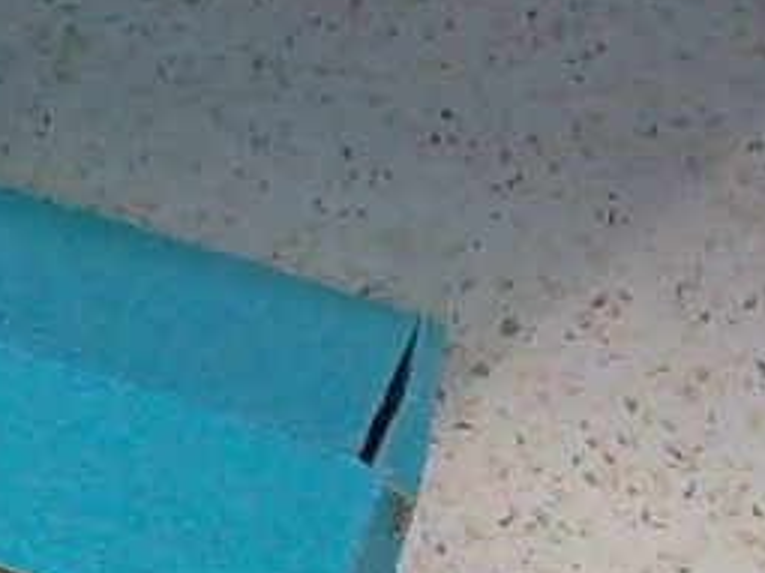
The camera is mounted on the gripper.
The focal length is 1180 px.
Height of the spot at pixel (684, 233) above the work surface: 0.0 cm
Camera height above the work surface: 23.6 cm
